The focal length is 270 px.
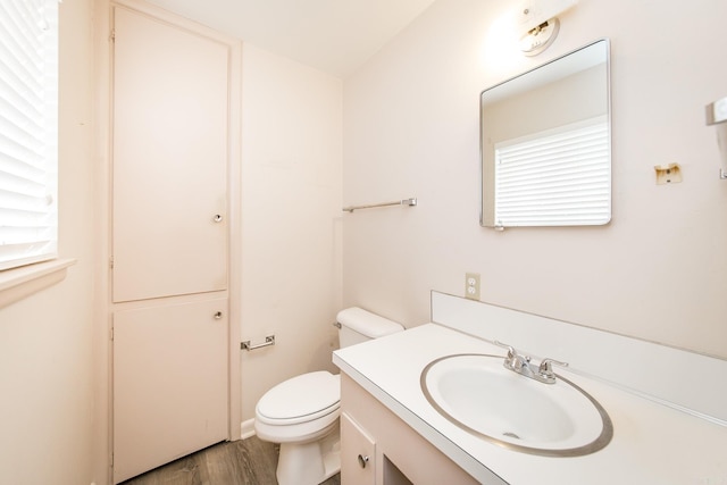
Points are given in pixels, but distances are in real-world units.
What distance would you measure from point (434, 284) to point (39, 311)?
4.56 feet

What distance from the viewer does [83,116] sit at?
1104 millimetres

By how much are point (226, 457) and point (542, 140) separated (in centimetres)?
217

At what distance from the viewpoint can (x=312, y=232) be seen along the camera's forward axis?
189 centimetres

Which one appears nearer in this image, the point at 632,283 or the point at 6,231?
the point at 6,231

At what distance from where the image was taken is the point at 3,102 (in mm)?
619

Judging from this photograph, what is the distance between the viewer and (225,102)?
1.55 metres

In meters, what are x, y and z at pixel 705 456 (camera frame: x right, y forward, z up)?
(0.71, 0.55, -0.44)

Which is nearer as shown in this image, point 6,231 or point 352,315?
point 6,231

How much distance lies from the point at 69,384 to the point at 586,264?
182 cm

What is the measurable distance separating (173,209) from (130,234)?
0.22 meters

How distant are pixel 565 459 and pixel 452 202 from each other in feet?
3.09

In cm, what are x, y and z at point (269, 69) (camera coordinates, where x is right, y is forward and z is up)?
(-59, 170, 109)

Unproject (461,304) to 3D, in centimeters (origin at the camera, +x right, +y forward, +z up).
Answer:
(44, 120, -28)

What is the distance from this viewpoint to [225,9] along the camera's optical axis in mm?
1366

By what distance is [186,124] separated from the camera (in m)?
1.44

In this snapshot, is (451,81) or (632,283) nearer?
(632,283)

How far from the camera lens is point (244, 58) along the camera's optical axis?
5.29ft

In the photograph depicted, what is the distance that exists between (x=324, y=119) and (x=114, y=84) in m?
1.12

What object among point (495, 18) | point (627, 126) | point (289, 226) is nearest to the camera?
point (627, 126)

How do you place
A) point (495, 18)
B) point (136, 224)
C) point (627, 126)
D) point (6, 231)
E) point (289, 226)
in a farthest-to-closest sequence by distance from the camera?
point (289, 226), point (136, 224), point (495, 18), point (627, 126), point (6, 231)

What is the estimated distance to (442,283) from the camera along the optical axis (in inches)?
50.8

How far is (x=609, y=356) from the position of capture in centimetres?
80
